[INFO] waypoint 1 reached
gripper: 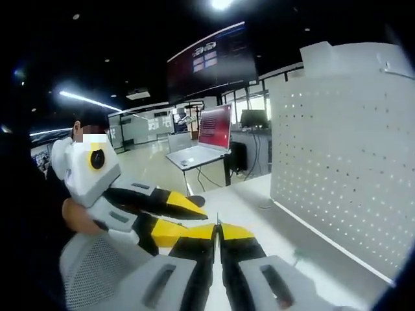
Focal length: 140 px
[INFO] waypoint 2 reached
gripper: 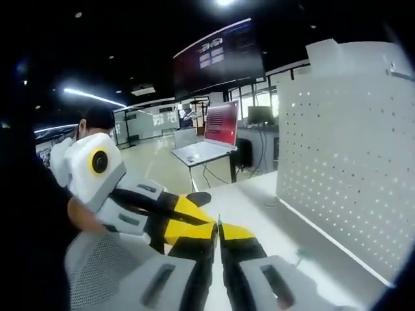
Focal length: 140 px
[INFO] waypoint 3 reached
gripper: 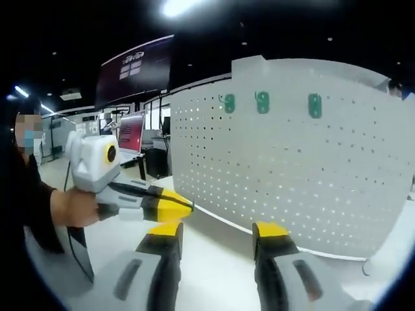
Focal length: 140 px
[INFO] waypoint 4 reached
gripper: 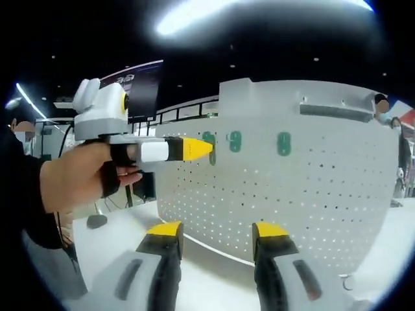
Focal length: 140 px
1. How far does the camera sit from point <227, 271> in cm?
25.8
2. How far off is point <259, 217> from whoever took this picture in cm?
26.6
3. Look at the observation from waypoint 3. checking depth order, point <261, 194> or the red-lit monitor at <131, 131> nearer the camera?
point <261, 194>
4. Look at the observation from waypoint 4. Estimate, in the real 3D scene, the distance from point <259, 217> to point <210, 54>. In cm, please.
269.5
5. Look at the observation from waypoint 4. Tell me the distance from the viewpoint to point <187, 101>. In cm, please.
416.6
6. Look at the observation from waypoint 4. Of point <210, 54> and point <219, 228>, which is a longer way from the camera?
point <210, 54>
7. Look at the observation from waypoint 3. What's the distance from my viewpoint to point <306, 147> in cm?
20.5
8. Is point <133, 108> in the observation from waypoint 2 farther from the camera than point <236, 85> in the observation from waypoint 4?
yes
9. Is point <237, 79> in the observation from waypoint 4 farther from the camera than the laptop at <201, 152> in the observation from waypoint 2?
yes
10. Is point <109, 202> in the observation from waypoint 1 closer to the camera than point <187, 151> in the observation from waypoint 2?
yes
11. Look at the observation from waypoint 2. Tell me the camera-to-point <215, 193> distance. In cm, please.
52.5
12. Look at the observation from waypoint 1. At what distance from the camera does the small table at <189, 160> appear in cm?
65.1
